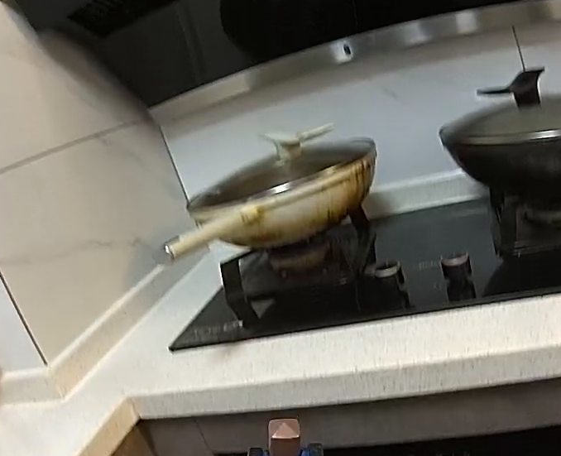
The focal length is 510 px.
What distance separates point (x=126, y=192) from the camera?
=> 39.6 inches, roughly.
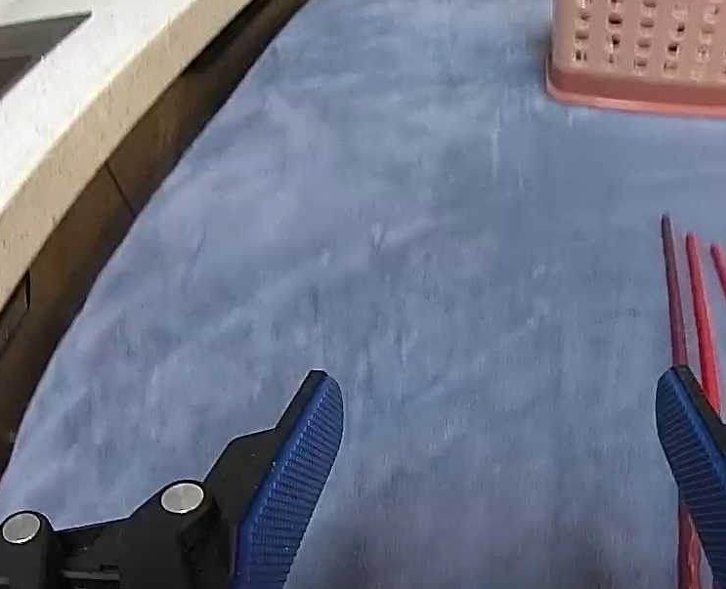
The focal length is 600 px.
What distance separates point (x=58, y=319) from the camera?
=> 14.1 inches, roughly.
